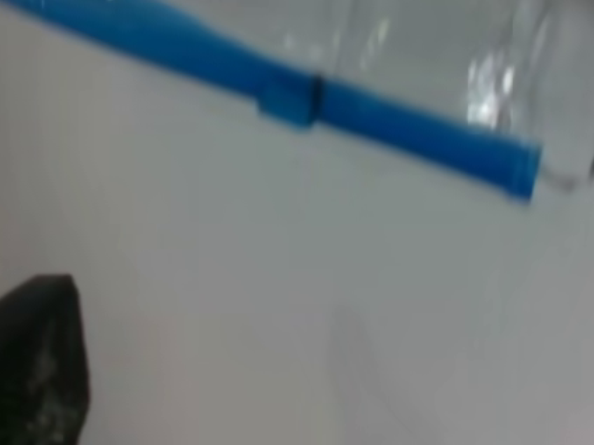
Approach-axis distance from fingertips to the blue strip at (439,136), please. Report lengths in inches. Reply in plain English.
The along-axis distance from the fingertips to the blue strip at (439,136) works out to 3.4 inches.
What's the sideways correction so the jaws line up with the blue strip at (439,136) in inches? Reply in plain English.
Compared with the fingertips, the blue strip at (439,136) sits off to the side by 0.4 inches right.
